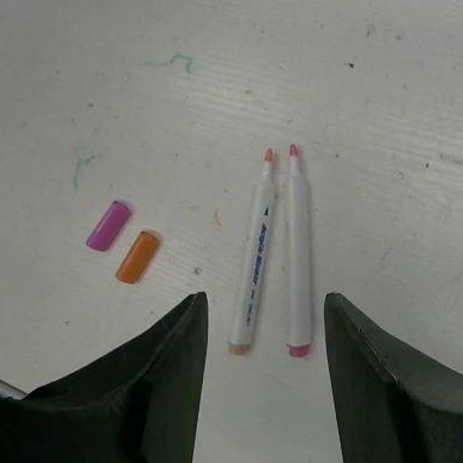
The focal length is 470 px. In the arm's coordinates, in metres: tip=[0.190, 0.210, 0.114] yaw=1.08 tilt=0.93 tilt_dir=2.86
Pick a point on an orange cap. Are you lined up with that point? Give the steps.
Orange cap: pixel (145, 246)
Spot straight below the gripper: (320, 265)
Offset right in the picture ≈ -0.100 m
Offset up in the picture ≈ 0.010 m
Picture right, in the arm's axes = (cos(yaw), sin(yaw)) = (cos(1.08), sin(1.08)) = (0.471, 0.882)
Picture up, in the arm's axes = (-sin(yaw), cos(yaw)) = (-0.882, 0.471)
Move = offset right · picture right + offset up · picture up = -0.100 · (0.471, 0.882) + 0.010 · (-0.882, 0.471) = (-0.056, -0.083) m
Goal = tip + move = (0.190, 0.210) + (-0.056, -0.083) = (0.134, 0.127) m
Length of the move = √((-0.056)² + (-0.083)²) = 0.100 m
Lined up (within 0.02 m)? 0.100 ≥ 0.02, so no
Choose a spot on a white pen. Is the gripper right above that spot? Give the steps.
White pen: pixel (258, 226)
Spot straight below the gripper: (320, 265)
Offset right in the picture ≈ -0.032 m
Offset up in the picture ≈ 0.022 m
Picture right, in the arm's axes = (cos(yaw), sin(yaw)) = (cos(1.08), sin(1.08)) = (0.471, 0.882)
Picture up, in the arm's axes = (-sin(yaw), cos(yaw)) = (-0.882, 0.471)
Move = offset right · picture right + offset up · picture up = -0.032 · (0.471, 0.882) + 0.022 · (-0.882, 0.471) = (-0.034, -0.018) m
Goal = tip + move = (0.190, 0.210) + (-0.034, -0.018) = (0.156, 0.192) m
Length of the move = √((-0.034)² + (-0.018)²) = 0.038 m
Lined up (within 0.02 m)? 0.038 ≥ 0.02, so no
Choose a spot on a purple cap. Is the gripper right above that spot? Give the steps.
Purple cap: pixel (119, 213)
Spot straight below the gripper: (320, 265)
Offset right in the picture ≈ -0.118 m
Offset up in the picture ≈ 0.030 m
Picture right, in the arm's axes = (cos(yaw), sin(yaw)) = (cos(1.08), sin(1.08)) = (0.471, 0.882)
Picture up, in the arm's axes = (-sin(yaw), cos(yaw)) = (-0.882, 0.471)
Move = offset right · picture right + offset up · picture up = -0.118 · (0.471, 0.882) + 0.030 · (-0.882, 0.471) = (-0.082, -0.090) m
Goal = tip + move = (0.190, 0.210) + (-0.082, -0.090) = (0.108, 0.120) m
Length of the move = √((-0.082)² + (-0.090)²) = 0.122 m
Lined up (within 0.02 m)? 0.122 ≥ 0.02, so no
